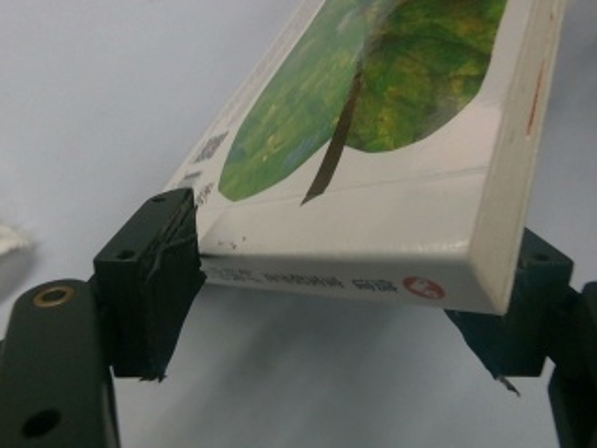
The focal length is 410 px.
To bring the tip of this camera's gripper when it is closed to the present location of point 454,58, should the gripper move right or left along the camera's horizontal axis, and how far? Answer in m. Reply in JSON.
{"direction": "right", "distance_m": 0.023}

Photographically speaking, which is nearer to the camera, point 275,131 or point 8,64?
point 275,131

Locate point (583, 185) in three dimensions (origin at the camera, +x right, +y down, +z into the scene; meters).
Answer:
(0.125, -0.017, 0.180)

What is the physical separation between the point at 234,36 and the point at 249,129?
0.356ft

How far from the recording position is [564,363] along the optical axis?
73 millimetres

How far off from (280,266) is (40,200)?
0.140 meters

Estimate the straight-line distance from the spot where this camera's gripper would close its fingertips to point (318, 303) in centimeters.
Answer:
5.0

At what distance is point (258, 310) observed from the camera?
0.151m

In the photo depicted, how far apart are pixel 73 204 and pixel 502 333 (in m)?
0.165

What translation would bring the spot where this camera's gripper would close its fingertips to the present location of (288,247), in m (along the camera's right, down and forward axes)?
(-0.009, 0.002, -0.034)

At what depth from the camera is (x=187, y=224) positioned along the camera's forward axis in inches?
3.72

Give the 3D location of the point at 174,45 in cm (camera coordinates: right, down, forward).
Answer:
(-6.6, -9.5, 21.4)

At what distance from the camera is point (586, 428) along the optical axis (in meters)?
0.065

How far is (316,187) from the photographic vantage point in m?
0.083

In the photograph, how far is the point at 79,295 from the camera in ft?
0.237

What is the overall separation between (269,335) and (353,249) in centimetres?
9.1

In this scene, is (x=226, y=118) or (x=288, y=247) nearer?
(x=288, y=247)

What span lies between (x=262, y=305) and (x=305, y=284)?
0.074m

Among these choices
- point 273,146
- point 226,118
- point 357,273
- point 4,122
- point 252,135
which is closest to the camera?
point 357,273

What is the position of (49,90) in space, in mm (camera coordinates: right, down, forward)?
(-125, -67, 198)

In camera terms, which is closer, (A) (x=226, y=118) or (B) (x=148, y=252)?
(B) (x=148, y=252)

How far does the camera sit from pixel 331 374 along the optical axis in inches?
5.59

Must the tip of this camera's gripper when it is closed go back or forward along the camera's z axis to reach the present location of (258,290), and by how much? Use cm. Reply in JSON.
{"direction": "forward", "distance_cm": 4.3}

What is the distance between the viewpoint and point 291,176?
0.299 ft

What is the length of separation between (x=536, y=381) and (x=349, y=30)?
0.135m

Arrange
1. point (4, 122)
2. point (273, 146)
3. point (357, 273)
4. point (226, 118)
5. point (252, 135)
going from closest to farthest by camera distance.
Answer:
point (357, 273), point (273, 146), point (252, 135), point (226, 118), point (4, 122)

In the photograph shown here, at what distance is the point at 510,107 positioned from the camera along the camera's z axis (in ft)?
0.212
